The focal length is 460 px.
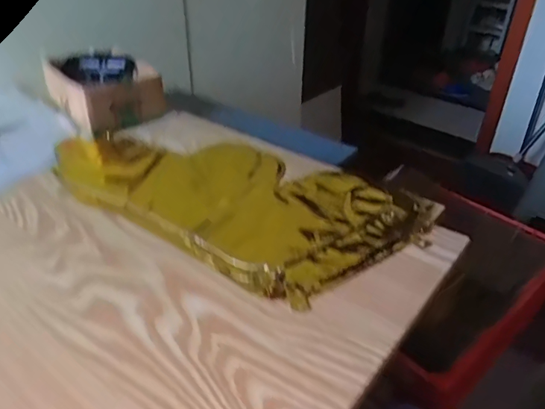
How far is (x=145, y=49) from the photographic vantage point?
3.820ft

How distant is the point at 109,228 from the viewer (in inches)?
19.68

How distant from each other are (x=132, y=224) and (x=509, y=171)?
1.955m

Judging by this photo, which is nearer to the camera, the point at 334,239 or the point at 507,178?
the point at 334,239

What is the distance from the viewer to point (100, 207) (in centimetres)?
53.1

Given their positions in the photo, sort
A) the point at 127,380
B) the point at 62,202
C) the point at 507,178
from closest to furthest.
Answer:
1. the point at 127,380
2. the point at 62,202
3. the point at 507,178

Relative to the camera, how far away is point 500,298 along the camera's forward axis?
0.791 meters

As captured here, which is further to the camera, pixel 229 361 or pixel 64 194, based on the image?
pixel 64 194

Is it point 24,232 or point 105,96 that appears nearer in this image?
point 24,232

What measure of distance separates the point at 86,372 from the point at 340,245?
10.08 inches

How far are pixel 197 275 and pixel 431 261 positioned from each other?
0.229 metres

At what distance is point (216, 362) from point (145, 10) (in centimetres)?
97.4

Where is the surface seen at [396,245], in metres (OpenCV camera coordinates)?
(0.128, 0.042, 0.477)

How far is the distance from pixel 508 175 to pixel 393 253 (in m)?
1.844

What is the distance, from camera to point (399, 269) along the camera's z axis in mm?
450

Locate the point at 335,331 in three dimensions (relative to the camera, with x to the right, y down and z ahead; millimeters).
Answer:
(52, 104, 379)

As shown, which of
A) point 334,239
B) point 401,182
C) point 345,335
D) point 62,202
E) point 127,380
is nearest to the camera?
point 127,380

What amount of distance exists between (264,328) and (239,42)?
159.8 centimetres

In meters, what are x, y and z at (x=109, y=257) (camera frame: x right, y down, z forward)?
(-0.162, 0.053, 0.458)

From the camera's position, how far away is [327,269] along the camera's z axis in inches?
17.47

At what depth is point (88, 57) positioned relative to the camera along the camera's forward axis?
79.3cm

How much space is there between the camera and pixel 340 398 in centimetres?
32.8

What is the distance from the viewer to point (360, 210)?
1.777 ft
